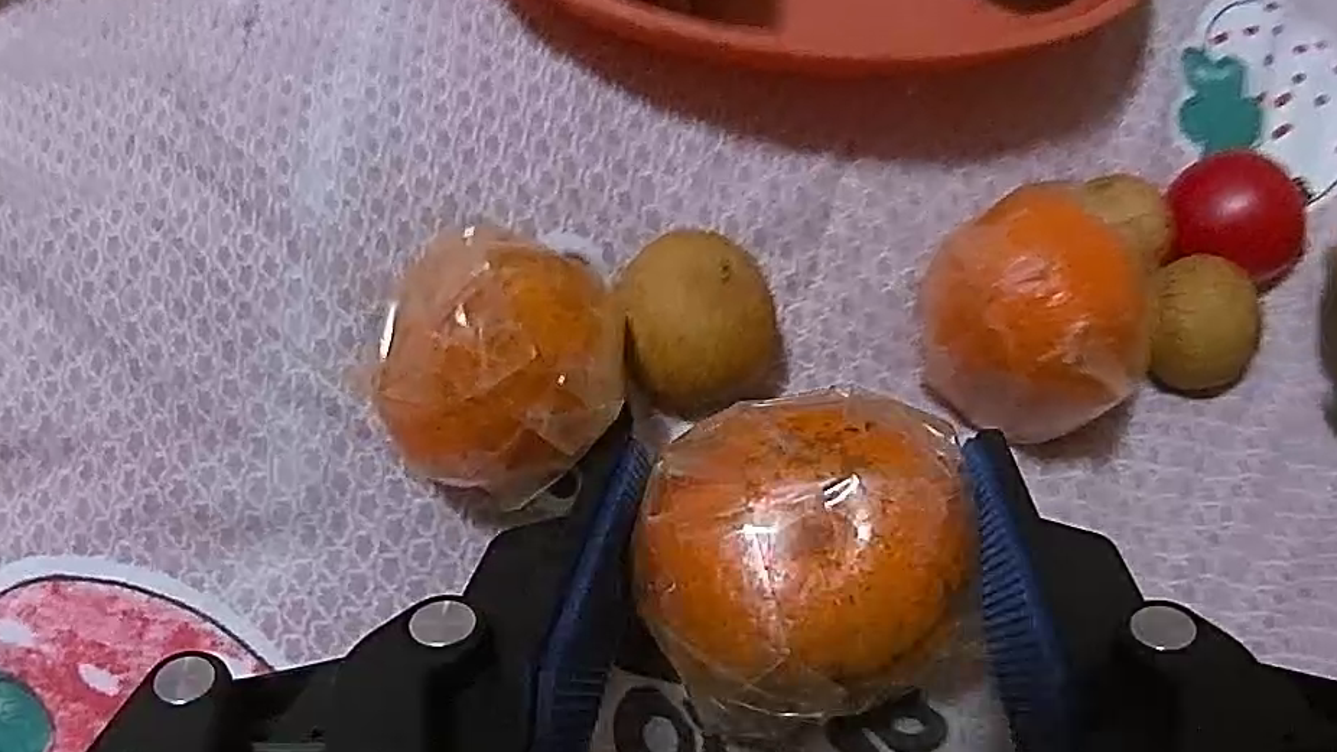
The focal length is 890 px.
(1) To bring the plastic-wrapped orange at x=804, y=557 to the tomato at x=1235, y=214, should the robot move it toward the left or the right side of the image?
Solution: right
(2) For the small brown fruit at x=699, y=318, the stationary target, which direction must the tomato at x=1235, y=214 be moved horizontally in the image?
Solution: left
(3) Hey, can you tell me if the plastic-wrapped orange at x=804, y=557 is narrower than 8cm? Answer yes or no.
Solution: yes
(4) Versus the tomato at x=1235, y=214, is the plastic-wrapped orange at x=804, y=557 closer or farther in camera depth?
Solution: closer
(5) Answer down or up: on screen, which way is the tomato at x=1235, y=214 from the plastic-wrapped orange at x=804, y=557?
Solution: up
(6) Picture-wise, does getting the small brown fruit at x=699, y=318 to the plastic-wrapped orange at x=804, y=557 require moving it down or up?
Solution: down
